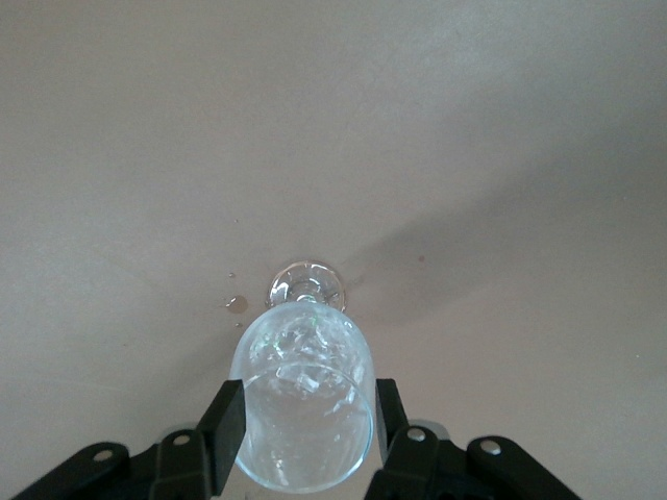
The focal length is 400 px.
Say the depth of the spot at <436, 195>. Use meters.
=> 0.356 m
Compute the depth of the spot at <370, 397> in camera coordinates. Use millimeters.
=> 179 mm
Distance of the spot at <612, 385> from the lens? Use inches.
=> 15.6 in
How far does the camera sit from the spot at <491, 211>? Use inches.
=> 14.2 in
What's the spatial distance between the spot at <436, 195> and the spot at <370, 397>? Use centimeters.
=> 22.3 cm
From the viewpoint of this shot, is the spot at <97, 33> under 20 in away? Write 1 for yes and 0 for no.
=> 1
